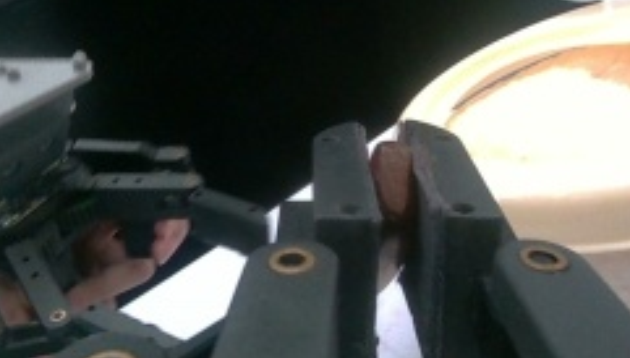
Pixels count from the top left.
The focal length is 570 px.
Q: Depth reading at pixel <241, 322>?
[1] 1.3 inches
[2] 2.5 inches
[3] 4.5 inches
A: 2
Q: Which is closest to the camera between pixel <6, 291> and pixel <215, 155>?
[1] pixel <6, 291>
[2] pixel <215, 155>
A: 1
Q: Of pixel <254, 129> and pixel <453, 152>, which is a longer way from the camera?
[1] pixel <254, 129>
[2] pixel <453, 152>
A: 1
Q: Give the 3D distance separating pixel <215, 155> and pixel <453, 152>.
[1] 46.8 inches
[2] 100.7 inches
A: 1
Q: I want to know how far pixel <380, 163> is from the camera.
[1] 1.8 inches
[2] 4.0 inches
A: 2
